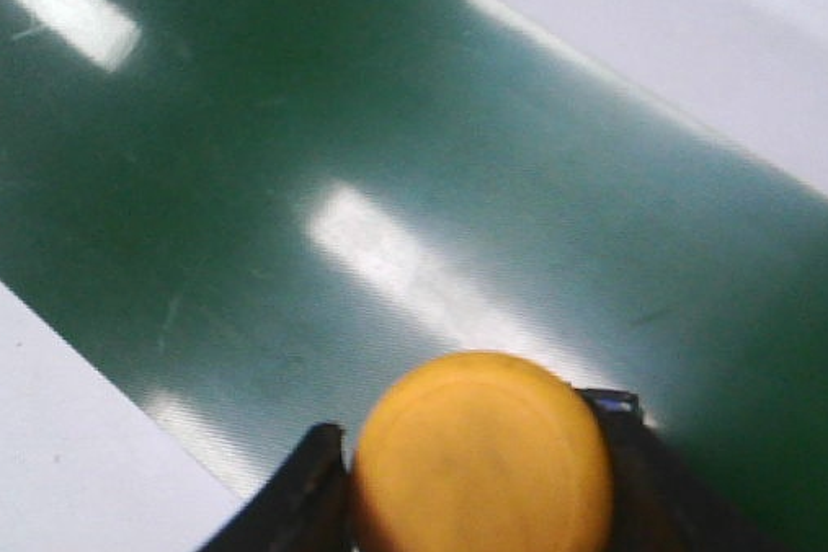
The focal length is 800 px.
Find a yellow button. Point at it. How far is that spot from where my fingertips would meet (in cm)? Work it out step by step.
Where the fingertips would meet: pixel (486, 482), depth ≈ 11.7 cm
Yellow button: pixel (482, 476), depth ≈ 9.8 cm
Forward = object depth - fingertip depth = 9.8 - 11.7 = -1.9 cm
Right of the fingertips ≈ -0.1 cm
Down from the fingertips ≈ -0.6 cm
Straight-line distance = √(forward² + right² + down²) = √((-1.9)² + (-0.1)² + (-0.6)²) = 2.0 cm
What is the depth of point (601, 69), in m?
0.22
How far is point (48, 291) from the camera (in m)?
0.23
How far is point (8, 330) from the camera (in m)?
0.32
